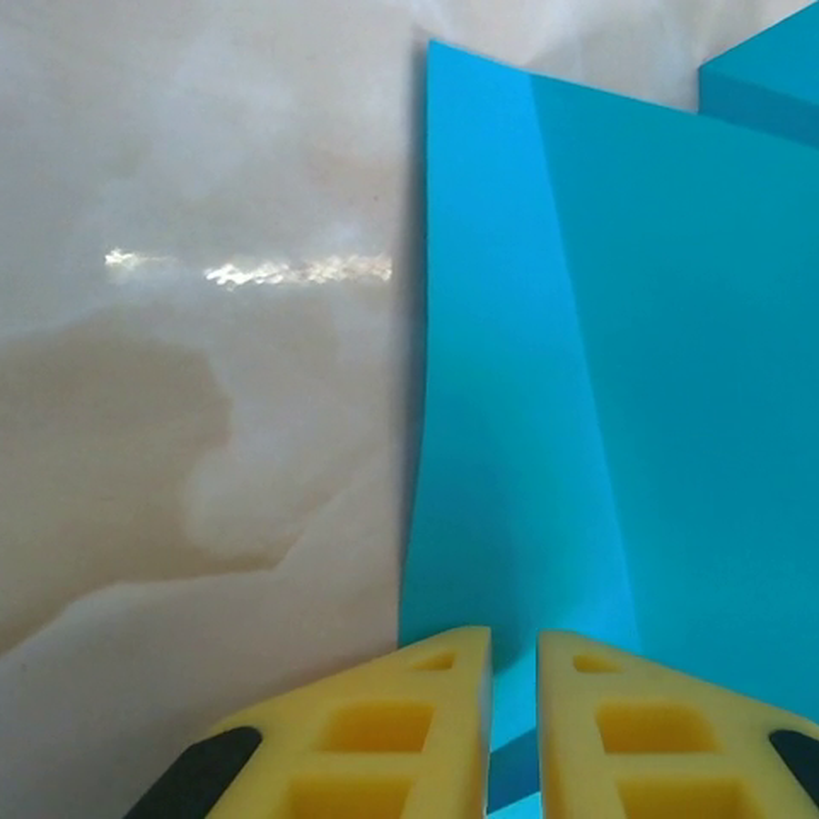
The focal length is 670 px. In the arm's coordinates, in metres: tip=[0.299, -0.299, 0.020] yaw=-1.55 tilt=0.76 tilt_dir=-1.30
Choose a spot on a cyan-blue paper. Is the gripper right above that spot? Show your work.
Cyan-blue paper: at (748, 430)
Where the gripper would land: (517, 660)
Error right in the picture ≈ 0.020 m
Error up in the picture ≈ 0.035 m
Picture right, in the arm's axes = (cos(yaw), sin(yaw)) = (cos(-1.55), sin(-1.55)) = (0.021, -1.000)
Picture up, in the arm's axes = (-sin(yaw), cos(yaw)) = (1.000, 0.021)
Move = error right × picture right + error up × picture up = 0.020 × (0.021, -1.000) + 0.035 × (1.000, 0.021) = (0.035, -0.019) m
New position = tip + move = (0.299, -0.299) + (0.035, -0.019) = (0.334, -0.318) m
Length of the move = √(0.035² + (-0.019)²) = 0.040 m
Lined up (within 0.02 m)? 0.040 ≥ 0.02, so no
